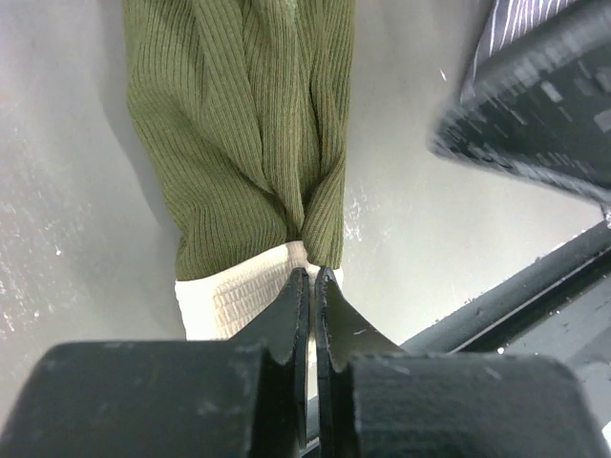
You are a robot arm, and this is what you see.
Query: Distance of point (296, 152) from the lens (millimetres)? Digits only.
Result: 137
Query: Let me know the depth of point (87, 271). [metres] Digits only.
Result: 0.134
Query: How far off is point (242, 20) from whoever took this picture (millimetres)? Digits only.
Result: 126
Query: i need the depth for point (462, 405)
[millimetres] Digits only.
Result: 30
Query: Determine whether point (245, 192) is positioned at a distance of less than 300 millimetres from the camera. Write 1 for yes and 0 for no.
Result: 1
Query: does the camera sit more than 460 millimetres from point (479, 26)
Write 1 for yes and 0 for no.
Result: 0
